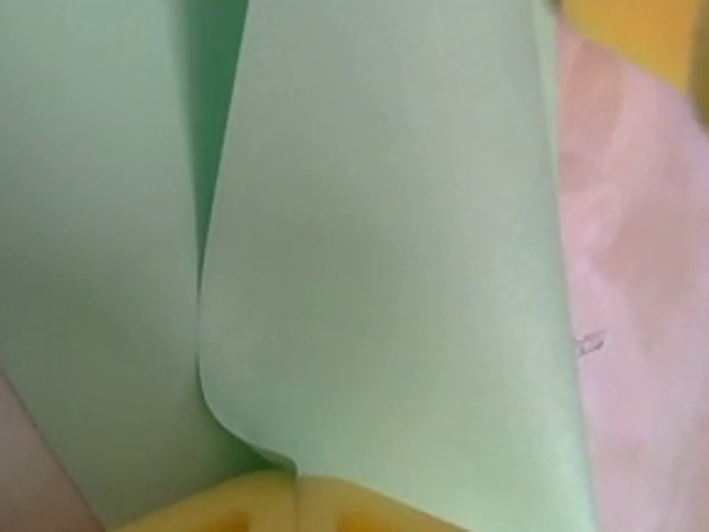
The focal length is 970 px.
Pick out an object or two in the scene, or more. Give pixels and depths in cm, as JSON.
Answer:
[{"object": "paper plane", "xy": [353, 163], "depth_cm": 8.8}]

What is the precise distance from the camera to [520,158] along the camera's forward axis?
3.99 inches

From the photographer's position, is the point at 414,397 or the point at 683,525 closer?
the point at 414,397

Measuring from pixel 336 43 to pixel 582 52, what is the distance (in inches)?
1.75

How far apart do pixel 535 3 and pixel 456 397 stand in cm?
4.4

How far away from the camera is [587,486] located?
12.0 centimetres

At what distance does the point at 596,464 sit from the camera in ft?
0.45

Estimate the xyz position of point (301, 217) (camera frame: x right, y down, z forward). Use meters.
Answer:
(-0.005, -0.004, 0.087)

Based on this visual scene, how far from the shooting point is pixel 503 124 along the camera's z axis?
3.89 inches

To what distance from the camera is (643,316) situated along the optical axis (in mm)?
138

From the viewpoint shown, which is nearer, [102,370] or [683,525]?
[102,370]

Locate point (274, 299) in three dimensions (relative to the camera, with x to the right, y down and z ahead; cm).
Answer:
(-0.7, 0.3, 8.8)

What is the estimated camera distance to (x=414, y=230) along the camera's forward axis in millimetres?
93

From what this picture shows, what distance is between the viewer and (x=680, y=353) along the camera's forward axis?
146mm

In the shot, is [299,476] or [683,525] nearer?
[299,476]

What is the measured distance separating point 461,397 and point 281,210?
3.0cm

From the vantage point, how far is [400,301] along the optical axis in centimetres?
9.4
